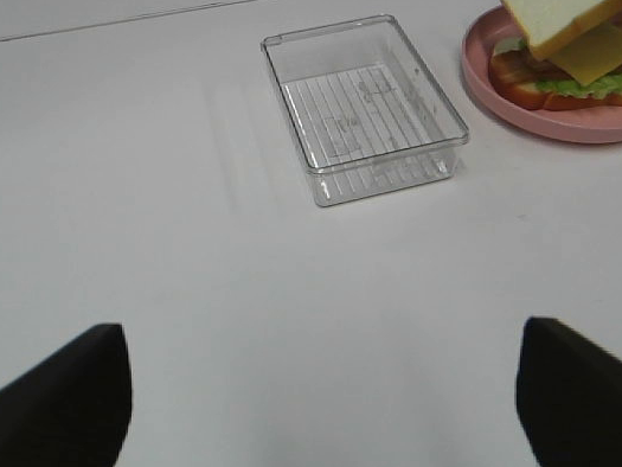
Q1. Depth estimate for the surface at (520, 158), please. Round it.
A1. Estimated at 50 cm.

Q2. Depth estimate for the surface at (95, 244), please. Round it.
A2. Estimated at 46 cm.

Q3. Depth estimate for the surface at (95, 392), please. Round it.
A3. Estimated at 10 cm.

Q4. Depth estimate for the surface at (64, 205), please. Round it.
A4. Estimated at 49 cm.

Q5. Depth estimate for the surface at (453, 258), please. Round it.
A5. Estimated at 44 cm.

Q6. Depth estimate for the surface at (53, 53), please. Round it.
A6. Estimated at 63 cm.

